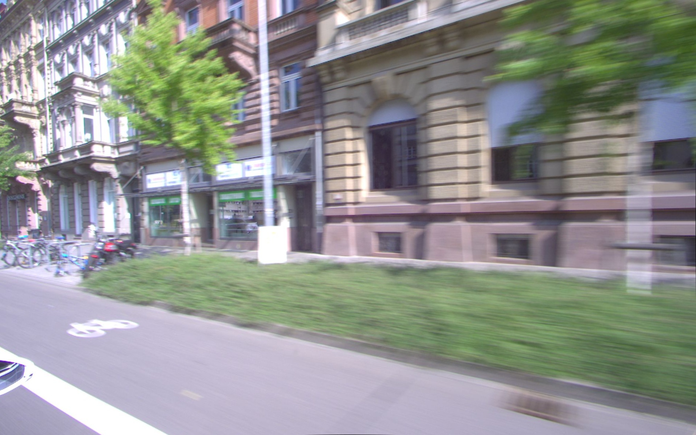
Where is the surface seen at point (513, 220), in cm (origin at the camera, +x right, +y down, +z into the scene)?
(435, -8, 942)

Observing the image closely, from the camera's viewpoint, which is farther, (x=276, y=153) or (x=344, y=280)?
(x=276, y=153)

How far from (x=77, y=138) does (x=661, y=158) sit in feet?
95.7

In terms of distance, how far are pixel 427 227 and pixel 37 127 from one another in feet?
102

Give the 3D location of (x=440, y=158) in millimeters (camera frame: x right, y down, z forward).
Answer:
(2648, -1813, 10167)

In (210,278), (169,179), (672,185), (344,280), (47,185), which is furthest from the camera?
(47,185)

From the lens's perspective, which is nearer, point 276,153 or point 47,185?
point 276,153

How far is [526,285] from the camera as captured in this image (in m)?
5.11

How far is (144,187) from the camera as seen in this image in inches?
754

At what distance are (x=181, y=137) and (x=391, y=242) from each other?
6634mm

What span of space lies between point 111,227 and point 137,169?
5.08m

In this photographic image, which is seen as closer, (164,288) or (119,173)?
(164,288)

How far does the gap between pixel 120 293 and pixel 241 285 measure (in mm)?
3008

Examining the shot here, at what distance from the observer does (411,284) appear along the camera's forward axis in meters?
5.33

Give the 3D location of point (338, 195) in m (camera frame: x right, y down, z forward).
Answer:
(-0.35, -0.93, 12.14)

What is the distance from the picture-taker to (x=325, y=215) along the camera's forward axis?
500 inches

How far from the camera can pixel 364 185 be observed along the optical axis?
39.1 ft

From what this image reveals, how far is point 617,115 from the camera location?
16.4ft

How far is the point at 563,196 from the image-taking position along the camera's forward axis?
877 cm

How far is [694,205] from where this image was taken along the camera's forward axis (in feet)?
24.3

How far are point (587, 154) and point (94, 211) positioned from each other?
2642cm

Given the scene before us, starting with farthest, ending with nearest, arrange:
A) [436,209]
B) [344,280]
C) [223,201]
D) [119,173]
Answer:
[119,173] → [223,201] → [436,209] → [344,280]

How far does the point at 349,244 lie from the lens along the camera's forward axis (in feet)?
38.9
